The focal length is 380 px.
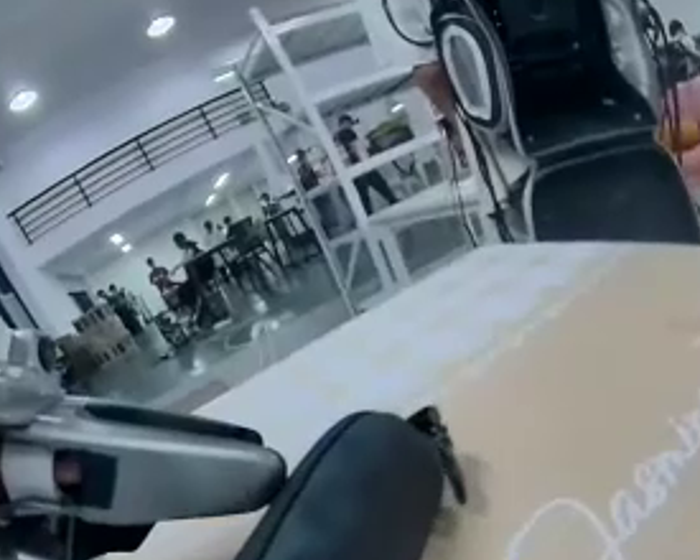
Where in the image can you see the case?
[352,492]

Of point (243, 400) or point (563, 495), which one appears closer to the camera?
point (563, 495)

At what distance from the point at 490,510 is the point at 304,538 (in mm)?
111

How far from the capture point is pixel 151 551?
20.3 cm

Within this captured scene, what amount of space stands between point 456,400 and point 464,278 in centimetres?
26.6

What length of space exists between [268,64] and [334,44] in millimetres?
417

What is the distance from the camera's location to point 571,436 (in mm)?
205

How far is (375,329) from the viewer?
0.471 metres

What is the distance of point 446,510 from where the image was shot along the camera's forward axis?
7.20 inches

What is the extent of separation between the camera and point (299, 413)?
340 millimetres

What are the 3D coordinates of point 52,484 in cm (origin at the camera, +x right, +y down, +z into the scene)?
(-9.9, 6.7, 9.0)

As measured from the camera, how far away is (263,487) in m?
0.124

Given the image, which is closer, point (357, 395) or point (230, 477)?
point (230, 477)

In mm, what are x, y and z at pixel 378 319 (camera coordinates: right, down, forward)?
(36, 49, 502)

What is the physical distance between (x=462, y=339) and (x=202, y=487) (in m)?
0.294

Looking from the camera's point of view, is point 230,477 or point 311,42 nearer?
point 230,477

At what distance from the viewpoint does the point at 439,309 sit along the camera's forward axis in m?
0.457

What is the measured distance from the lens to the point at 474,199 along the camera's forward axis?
56.22 inches
